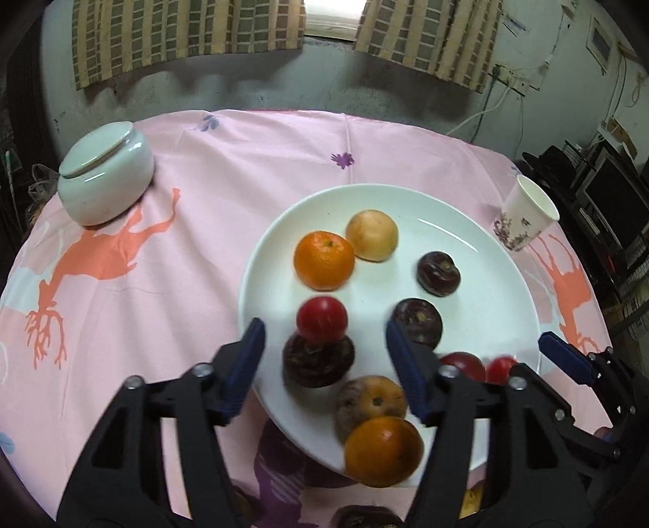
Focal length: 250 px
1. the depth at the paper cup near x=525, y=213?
approximately 20.6 cm
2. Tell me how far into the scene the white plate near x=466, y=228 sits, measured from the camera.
approximately 23.2 cm
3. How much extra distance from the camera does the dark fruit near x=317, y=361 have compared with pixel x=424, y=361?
approximately 5.3 cm
